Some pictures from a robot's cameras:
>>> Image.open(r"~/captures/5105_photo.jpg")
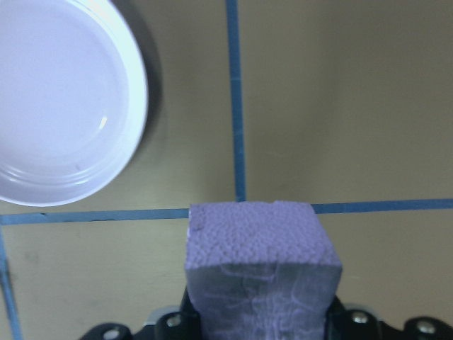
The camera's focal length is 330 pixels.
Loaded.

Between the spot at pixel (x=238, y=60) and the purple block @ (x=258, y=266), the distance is twenty-one centimetres.
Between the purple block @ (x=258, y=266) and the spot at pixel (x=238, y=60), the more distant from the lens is the spot at pixel (x=238, y=60).
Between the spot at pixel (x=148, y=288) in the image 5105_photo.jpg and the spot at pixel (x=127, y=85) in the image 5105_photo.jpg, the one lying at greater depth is the spot at pixel (x=148, y=288) in the image 5105_photo.jpg.
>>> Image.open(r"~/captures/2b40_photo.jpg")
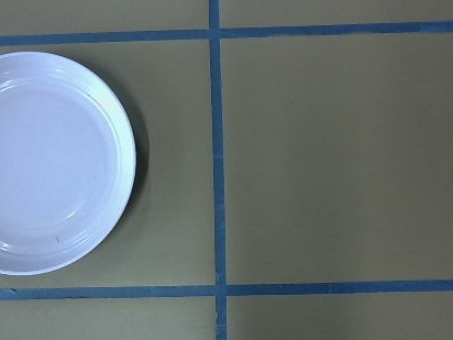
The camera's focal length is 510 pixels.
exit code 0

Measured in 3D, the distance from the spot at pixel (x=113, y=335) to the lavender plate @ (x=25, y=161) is eighteen centimetres.
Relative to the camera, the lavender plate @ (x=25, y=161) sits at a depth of forty-seven centimetres.
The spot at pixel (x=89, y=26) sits forty-eight centimetres from the camera.
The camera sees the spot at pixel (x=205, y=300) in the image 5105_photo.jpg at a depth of twelve centimetres.
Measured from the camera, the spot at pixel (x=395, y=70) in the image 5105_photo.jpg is twenty-eight centimetres away.
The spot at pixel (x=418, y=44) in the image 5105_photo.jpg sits twenty-eight centimetres from the camera.
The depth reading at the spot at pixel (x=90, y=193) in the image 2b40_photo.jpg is forty-six centimetres.
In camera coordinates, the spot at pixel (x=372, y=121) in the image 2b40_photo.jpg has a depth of forty-seven centimetres.
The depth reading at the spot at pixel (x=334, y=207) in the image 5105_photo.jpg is thirty-one centimetres.
